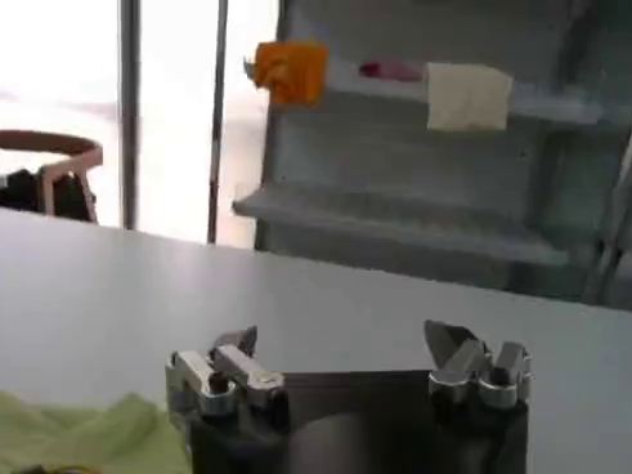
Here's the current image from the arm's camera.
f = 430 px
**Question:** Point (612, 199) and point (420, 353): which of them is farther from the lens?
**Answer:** The farther one is point (612, 199).

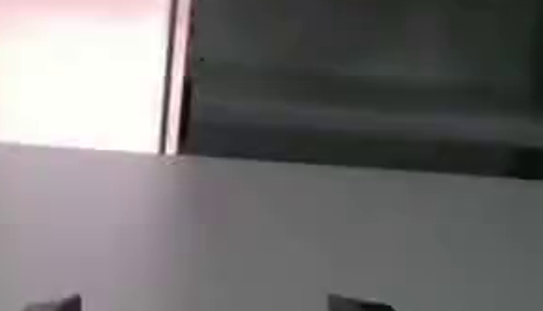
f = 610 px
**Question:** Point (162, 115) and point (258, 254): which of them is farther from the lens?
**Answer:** The farther one is point (162, 115).

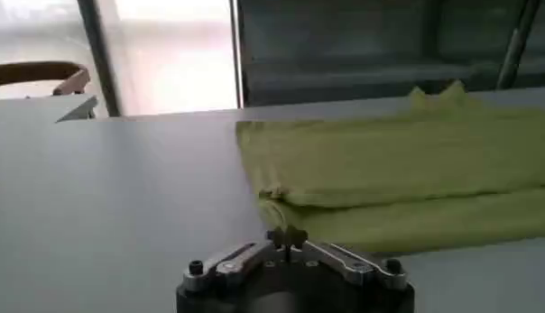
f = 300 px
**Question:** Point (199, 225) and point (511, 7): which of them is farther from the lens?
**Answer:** The farther one is point (511, 7).

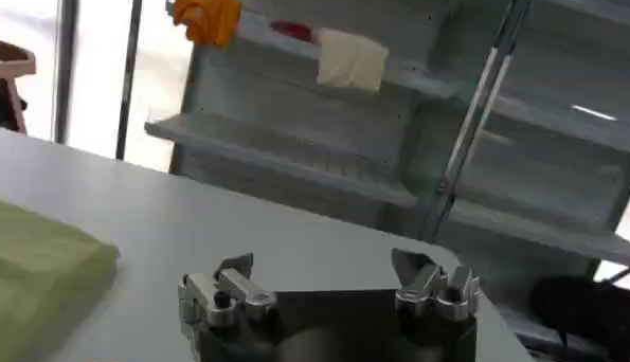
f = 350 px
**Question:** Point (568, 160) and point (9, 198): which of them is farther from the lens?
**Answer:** The farther one is point (568, 160).

